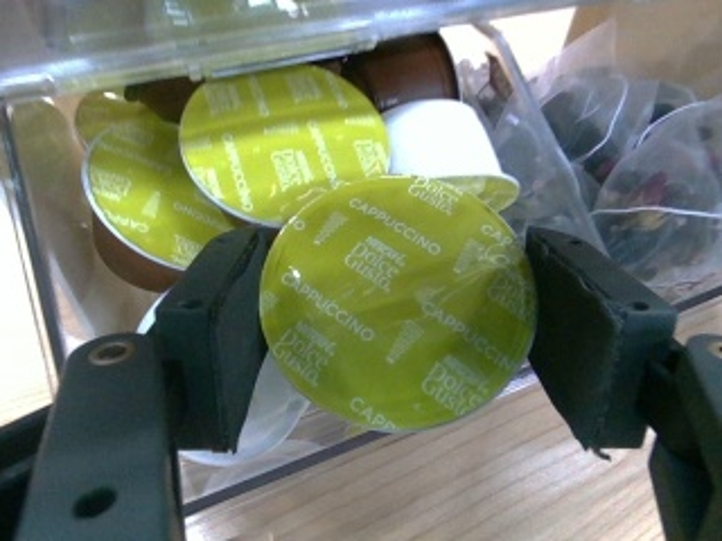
- Quick one: the green-lidded cappuccino capsule @ (398, 303) or the white capsule @ (443, 140), which is farther out from the camera?
- the white capsule
- In this picture, how far from the camera is pixel (420, 460)?
- around 17.6cm
- Which lies at the greater depth: pixel (479, 237) or pixel (621, 213)?
- pixel (621, 213)
- Give me the depth of pixel (456, 357).
- around 8.6cm
- Say the depth of pixel (434, 249).
- around 9.1cm
- Would you say pixel (84, 127) is behind pixel (488, 251), depth-wise, from the camera's view? Write 1 for yes and 0 for no.
- 1
- What's the spatial distance between pixel (420, 460) and the white capsule @ (443, 140)?
- around 11.2cm
- Distance from the green-lidded cappuccino capsule @ (398, 303) to pixel (479, 237)?
- around 2.0cm
